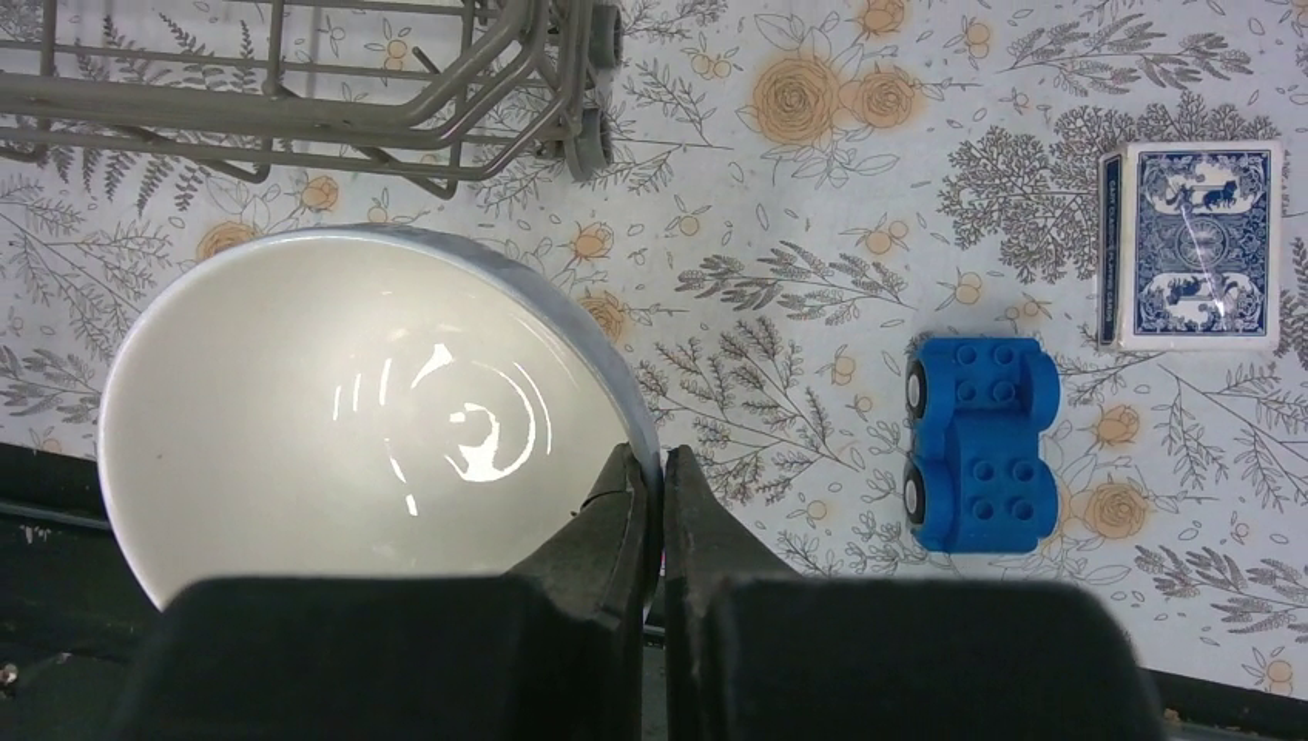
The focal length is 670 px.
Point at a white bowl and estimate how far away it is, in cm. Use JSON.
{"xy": [369, 408], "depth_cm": 17.0}
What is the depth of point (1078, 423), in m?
0.308
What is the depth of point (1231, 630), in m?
0.306
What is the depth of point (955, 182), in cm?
31.0
